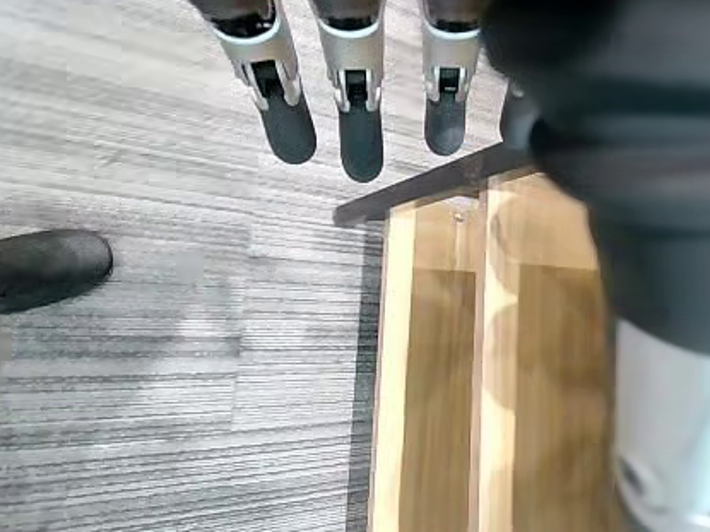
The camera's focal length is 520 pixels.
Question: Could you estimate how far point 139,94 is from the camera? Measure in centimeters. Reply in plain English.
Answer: I'd say 54.3 centimetres.

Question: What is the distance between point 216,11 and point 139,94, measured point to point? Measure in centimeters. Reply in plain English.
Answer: They're about 50.2 centimetres apart.

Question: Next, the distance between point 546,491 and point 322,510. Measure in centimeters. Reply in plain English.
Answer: Roughly 31.5 centimetres in a straight line.

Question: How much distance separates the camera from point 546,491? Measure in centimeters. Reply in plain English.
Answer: Roughly 37.3 centimetres from the viewpoint.

